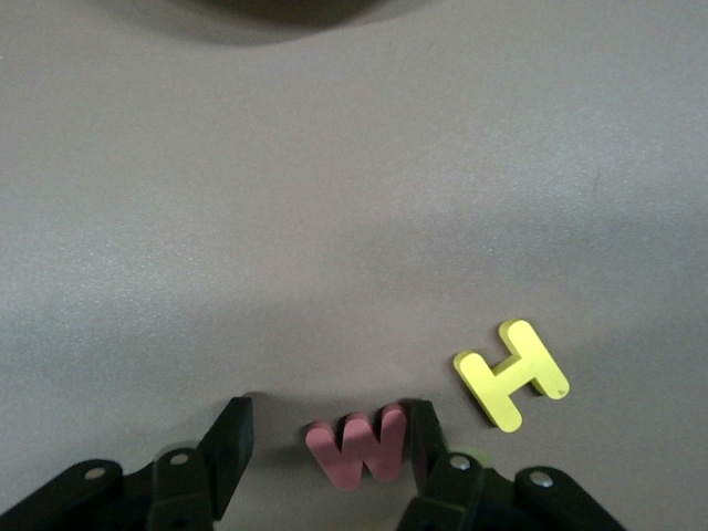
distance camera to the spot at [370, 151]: 6.2 inches.
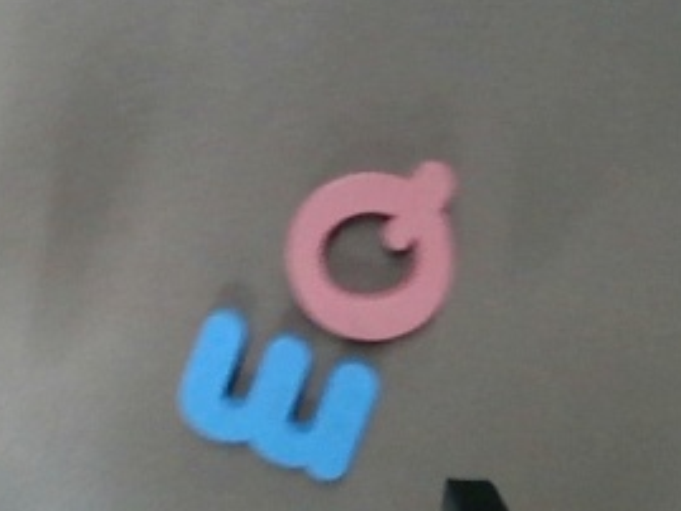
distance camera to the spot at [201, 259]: 7.9 inches.
